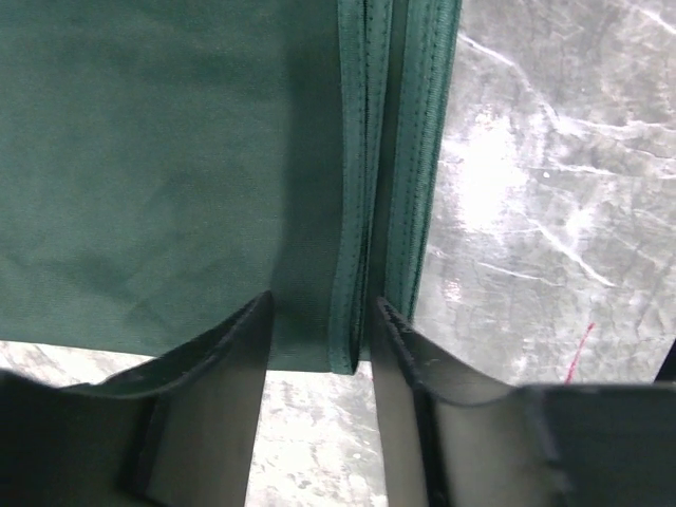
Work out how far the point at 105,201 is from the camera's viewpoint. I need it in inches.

6.2 inches

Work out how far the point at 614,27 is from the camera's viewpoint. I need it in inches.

4.6 inches

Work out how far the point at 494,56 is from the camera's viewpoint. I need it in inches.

4.9 inches

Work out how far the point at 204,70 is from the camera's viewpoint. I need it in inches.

5.3 inches

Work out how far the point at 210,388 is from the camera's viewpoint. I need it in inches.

3.0 inches

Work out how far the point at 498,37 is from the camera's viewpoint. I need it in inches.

4.8 inches

